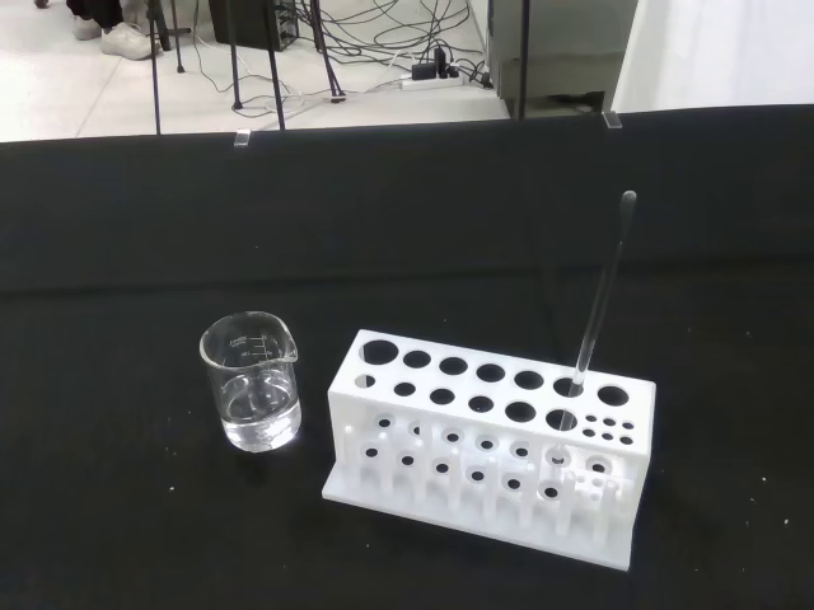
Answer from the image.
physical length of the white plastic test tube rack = 0.228 metres
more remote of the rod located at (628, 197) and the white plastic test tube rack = the white plastic test tube rack
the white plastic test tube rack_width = 0.131 metres
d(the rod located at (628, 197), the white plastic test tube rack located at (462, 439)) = 0.205 metres
